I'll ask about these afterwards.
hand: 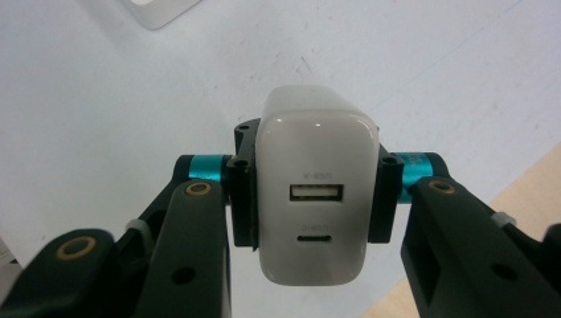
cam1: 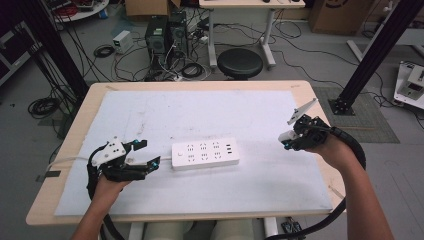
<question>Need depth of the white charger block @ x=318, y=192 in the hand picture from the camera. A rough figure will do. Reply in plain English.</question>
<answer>From where the picture was taken, the white charger block @ x=318, y=192 in the hand picture is about 84 mm away.</answer>
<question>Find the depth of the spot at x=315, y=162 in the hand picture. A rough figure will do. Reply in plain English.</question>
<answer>In camera coordinates, the spot at x=315, y=162 in the hand picture has a depth of 80 mm.</answer>
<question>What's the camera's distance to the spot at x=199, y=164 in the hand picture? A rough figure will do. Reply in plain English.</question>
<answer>From the look of it, the spot at x=199, y=164 in the hand picture is 93 mm from the camera.</answer>
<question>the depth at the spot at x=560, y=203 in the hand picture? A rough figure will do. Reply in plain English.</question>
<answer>From the look of it, the spot at x=560, y=203 in the hand picture is 255 mm from the camera.</answer>
